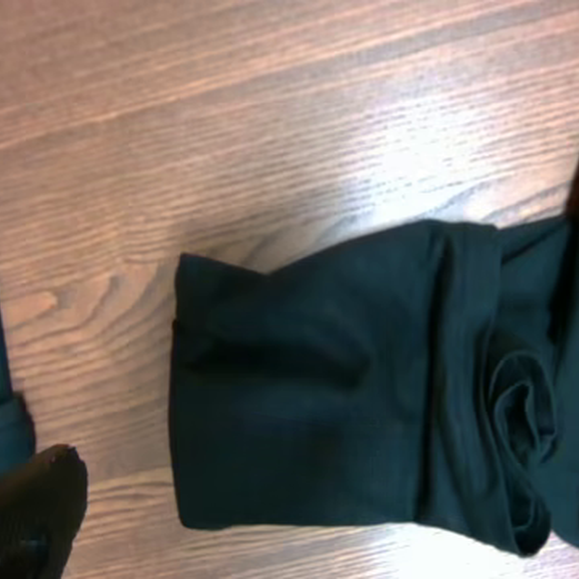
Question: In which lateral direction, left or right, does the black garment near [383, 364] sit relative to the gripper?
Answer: right

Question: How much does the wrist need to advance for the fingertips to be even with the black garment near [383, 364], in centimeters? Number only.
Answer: 17.0

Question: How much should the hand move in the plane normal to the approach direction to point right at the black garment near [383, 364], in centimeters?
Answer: right 2.6, down 9.1

